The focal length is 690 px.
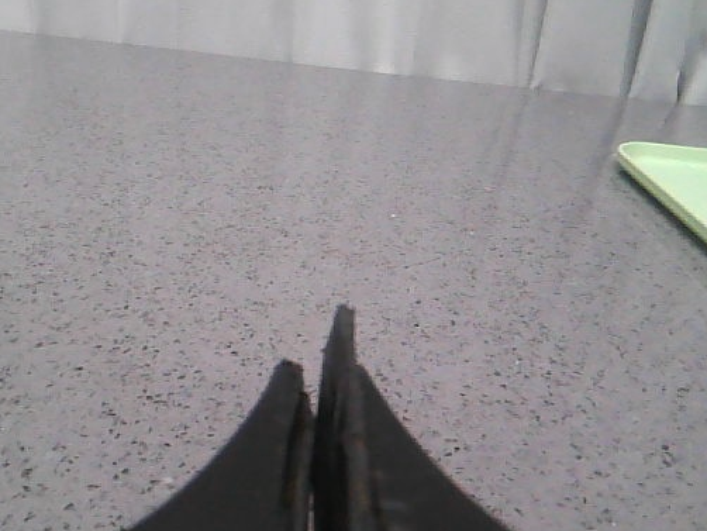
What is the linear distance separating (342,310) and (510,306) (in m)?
0.194

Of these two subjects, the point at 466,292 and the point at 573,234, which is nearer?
the point at 466,292

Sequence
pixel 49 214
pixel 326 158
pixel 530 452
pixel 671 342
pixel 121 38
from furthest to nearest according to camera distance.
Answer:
1. pixel 121 38
2. pixel 326 158
3. pixel 49 214
4. pixel 671 342
5. pixel 530 452

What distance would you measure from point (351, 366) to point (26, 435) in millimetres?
141

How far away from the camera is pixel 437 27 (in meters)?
0.727

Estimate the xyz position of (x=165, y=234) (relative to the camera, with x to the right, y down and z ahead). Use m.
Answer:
(-0.093, -0.015, 0.338)

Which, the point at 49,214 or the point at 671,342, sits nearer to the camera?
the point at 671,342

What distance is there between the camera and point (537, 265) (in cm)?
35.7

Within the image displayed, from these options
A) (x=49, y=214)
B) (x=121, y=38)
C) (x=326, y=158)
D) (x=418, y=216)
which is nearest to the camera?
(x=49, y=214)

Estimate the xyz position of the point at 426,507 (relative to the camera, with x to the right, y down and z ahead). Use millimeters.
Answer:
(8, 26, 76)

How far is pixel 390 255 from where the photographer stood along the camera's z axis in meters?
0.347

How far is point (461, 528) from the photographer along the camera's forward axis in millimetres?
72

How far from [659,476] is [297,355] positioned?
0.128 metres

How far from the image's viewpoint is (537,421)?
244 millimetres

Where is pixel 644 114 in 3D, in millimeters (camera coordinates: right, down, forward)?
(287, -149, 698)

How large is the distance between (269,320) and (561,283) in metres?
0.148

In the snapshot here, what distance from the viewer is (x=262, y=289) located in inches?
11.88

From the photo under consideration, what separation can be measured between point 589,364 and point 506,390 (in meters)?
0.045

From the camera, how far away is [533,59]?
745 millimetres

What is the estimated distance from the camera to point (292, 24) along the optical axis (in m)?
0.724

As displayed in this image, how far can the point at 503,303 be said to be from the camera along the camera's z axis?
316 mm

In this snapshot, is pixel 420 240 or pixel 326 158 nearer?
pixel 420 240

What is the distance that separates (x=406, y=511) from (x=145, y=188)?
34.3 centimetres
